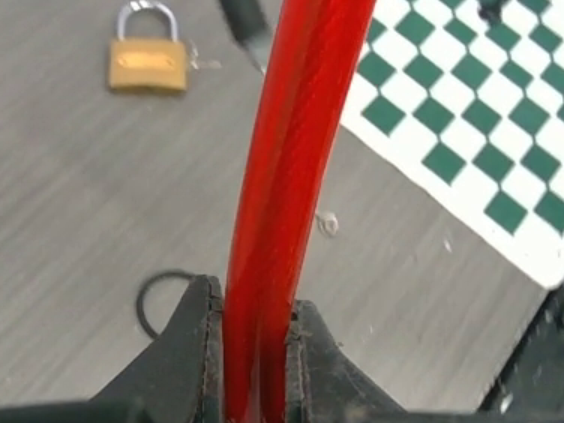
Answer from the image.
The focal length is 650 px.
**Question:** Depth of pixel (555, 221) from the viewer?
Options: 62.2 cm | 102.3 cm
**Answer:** 62.2 cm

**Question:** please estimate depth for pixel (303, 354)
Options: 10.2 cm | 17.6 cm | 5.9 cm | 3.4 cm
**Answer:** 10.2 cm

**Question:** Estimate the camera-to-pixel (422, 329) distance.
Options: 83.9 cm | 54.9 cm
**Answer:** 54.9 cm

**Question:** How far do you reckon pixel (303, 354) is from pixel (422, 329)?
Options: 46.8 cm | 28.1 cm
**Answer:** 46.8 cm

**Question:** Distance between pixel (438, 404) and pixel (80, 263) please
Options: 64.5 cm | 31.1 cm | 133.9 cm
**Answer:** 31.1 cm

